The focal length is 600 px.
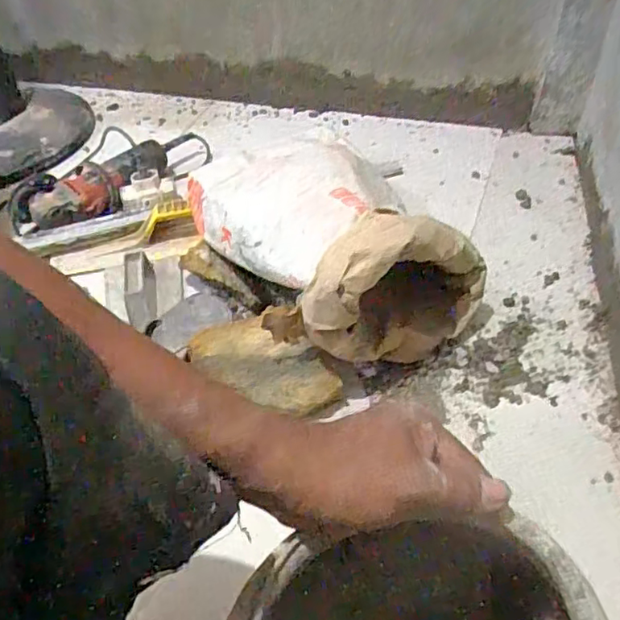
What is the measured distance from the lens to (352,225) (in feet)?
2.079

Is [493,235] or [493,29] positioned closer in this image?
[493,235]

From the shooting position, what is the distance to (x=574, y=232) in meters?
0.884

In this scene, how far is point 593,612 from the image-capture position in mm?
356

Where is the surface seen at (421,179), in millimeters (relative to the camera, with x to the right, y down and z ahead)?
(192, -226, 1029)

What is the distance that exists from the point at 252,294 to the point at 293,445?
0.501 meters

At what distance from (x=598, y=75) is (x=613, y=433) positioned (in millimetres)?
630

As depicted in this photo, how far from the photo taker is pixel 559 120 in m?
1.055

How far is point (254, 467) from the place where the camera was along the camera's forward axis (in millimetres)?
321

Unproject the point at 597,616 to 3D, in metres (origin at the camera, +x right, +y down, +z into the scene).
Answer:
(0.172, 0.183, 0.356)

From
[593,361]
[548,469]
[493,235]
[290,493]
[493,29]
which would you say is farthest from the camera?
[493,29]

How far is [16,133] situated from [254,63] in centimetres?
48.6

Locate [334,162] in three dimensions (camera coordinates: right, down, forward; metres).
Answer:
(0.033, -0.196, 0.793)

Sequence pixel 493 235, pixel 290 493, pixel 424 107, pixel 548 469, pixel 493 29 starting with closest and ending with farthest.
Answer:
pixel 290 493
pixel 548 469
pixel 493 235
pixel 493 29
pixel 424 107

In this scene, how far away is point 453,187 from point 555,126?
23.2 centimetres

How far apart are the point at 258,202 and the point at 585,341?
1.469ft

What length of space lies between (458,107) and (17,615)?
3.558ft

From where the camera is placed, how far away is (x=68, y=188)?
3.158 ft

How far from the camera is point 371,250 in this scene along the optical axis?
1.938 feet

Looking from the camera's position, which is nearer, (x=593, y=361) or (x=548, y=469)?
(x=548, y=469)

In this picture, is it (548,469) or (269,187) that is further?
(269,187)

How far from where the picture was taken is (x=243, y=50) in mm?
1205

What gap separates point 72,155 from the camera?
1154mm
